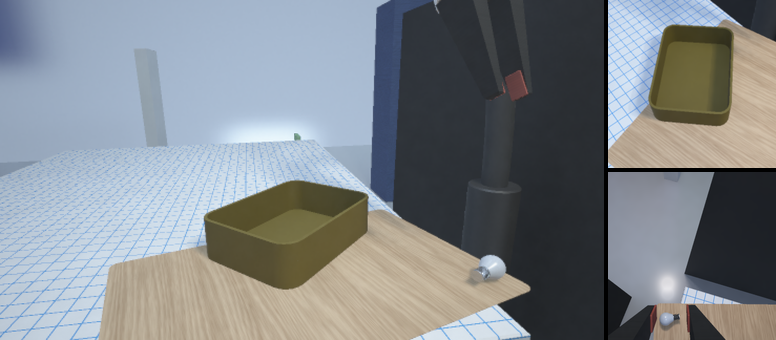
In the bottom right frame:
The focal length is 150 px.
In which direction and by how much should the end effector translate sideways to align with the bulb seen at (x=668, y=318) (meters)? Left by 0.016 m
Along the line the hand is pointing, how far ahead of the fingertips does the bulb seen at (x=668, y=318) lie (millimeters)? About 155 mm
